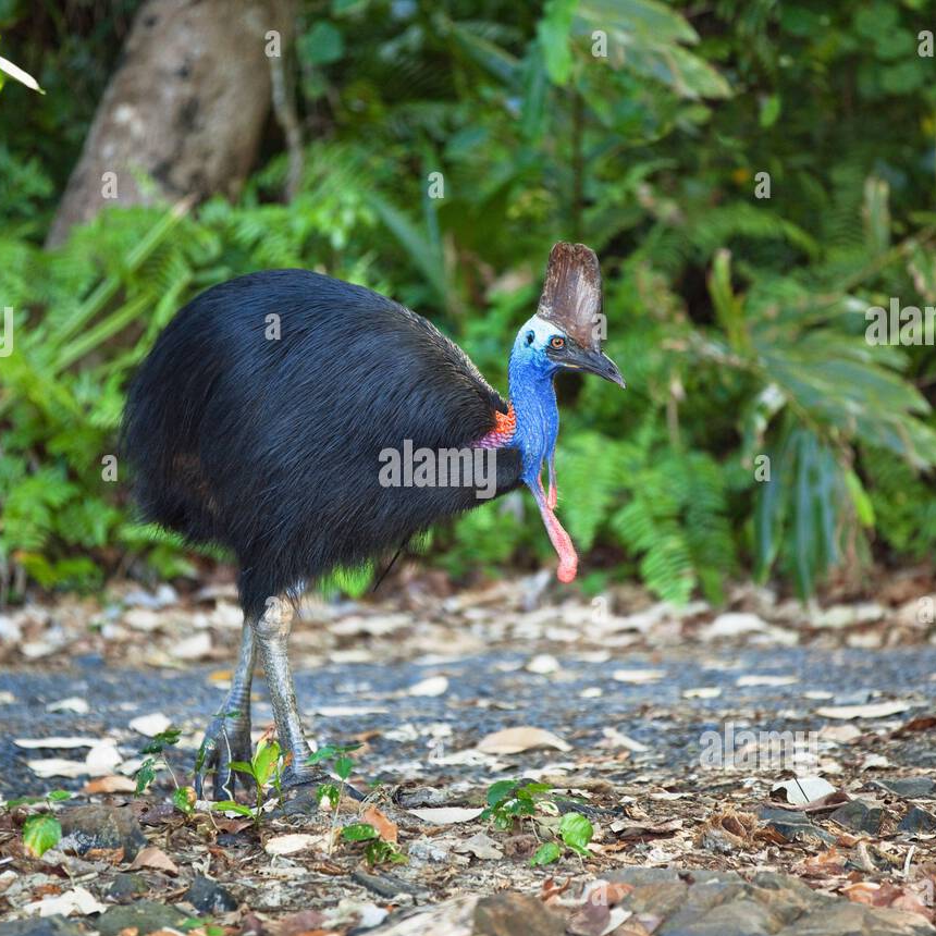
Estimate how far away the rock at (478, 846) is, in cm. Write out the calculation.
Opposite edges: (456, 845), (503, 856)
True span ≈ 10.8 cm
Apparent span = √((503 - 456)² + (856 - 845)²) = 48 px
Focal length ≈ 1610 px
Distance from the camera = focal length × true span / apparent span = 1610 × 10.8 / 48 = 362.2 cm
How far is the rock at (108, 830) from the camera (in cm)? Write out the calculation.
Opposite edges: (61, 827), (147, 839)
True span ≈ 19.7 cm
Apparent span = √((147 - 61)² + (839 - 827)²) = 87 px
Distance from the camera = focal length × true span / apparent span = 1610 × 19.7 / 87 = 364.6 cm
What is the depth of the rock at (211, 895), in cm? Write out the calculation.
Opposite edges: (192, 879), (236, 910)
True span ≈ 10.7 cm
Apparent span = √((236 - 192)² + (910 - 879)²) = 54 px
Distance from the camera = focal length × true span / apparent span = 1610 × 10.7 / 54 = 319.0 cm
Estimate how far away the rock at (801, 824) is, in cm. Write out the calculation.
Opposite edges: (759, 821), (827, 832)
True span ≈ 15.4 cm
Apparent span = √((827 - 759)² + (832 - 821)²) = 69 px
Distance from the camera = focal length × true span / apparent span = 1610 × 15.4 / 69 = 359.3 cm
